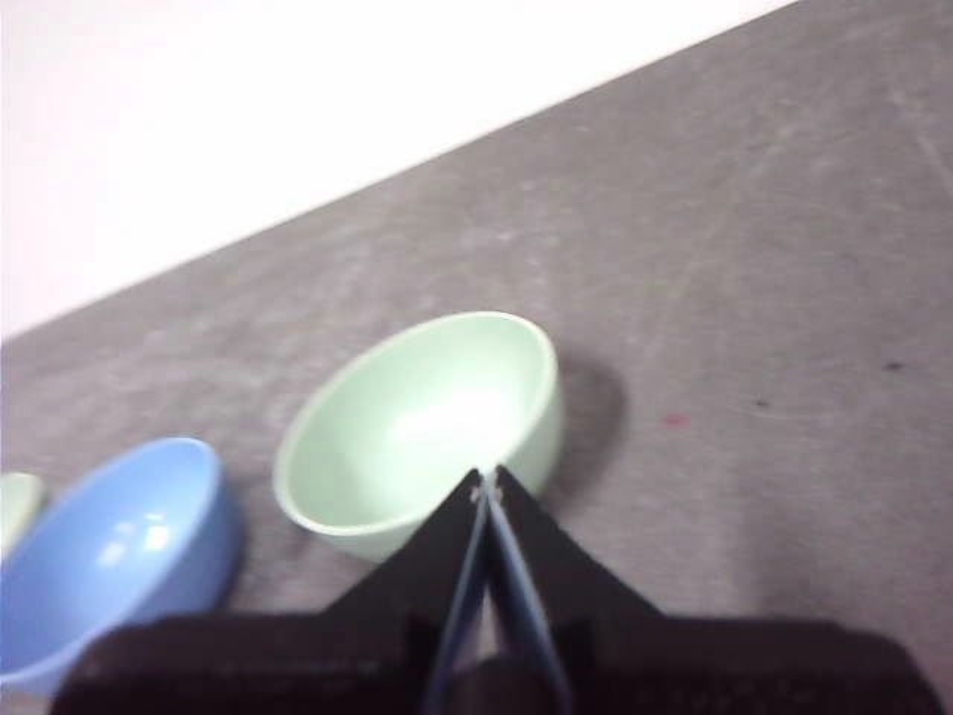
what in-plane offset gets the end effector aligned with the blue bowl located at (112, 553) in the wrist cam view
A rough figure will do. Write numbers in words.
left twenty-one centimetres, down seventeen centimetres
